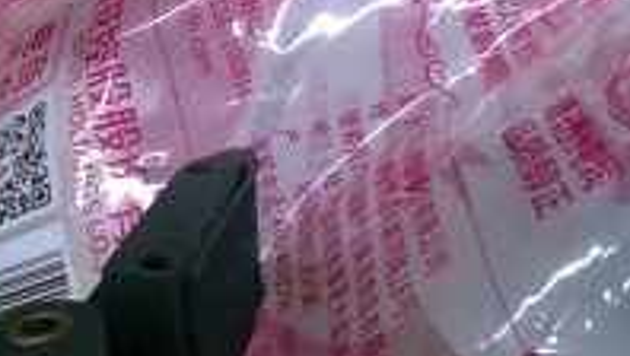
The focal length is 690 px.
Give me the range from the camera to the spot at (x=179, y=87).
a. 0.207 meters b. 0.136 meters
b
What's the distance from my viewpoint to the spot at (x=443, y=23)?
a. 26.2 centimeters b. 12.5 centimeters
b
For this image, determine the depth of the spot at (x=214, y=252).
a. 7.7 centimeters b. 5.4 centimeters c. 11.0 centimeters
a
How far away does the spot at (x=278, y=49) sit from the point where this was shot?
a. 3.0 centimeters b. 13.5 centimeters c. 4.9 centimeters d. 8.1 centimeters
b
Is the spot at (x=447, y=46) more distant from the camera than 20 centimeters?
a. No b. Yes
a
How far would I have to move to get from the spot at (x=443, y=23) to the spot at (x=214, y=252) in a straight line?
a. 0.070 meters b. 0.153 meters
a
